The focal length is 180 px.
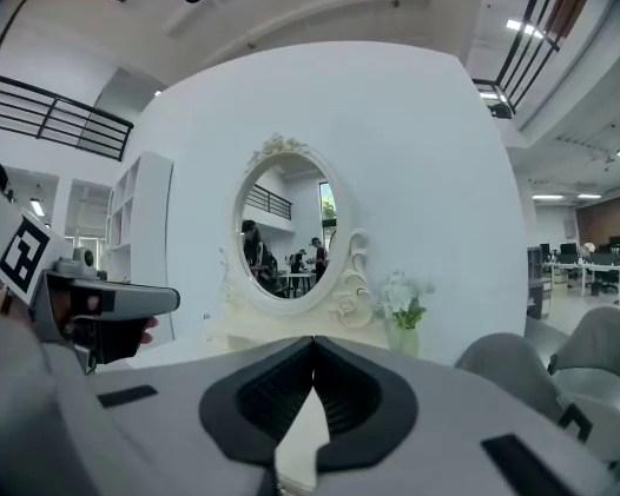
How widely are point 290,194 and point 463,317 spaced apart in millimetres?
779

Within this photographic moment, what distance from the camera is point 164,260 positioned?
41.49 inches

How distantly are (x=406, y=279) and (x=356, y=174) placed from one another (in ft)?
1.28

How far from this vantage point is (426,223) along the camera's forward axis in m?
0.51

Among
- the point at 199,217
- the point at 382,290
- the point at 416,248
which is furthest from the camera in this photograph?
the point at 199,217

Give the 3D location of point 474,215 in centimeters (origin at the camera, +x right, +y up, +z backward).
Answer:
(55.1, 11.1, -46.3)

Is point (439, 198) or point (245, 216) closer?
point (439, 198)

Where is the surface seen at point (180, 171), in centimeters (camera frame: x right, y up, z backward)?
(-89.2, 52.7, -102.3)

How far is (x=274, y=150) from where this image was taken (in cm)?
66.4

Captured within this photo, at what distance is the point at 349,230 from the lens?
0.55 m

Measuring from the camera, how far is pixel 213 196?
85.0cm

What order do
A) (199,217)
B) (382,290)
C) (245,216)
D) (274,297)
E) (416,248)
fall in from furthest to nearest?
(199,217)
(245,216)
(274,297)
(416,248)
(382,290)

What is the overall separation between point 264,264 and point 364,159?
0.57 m

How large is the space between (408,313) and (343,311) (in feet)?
0.65

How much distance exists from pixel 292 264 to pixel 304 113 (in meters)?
0.66

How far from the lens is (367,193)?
57.6cm

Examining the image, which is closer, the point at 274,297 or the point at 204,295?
the point at 274,297

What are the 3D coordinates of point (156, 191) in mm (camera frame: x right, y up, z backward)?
(-1083, 396, -1001)

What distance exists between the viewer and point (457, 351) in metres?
0.45

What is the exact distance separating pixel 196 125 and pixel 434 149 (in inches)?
56.57

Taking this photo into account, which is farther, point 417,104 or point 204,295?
point 204,295

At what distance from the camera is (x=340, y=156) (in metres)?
0.61

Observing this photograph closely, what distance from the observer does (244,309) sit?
714 millimetres
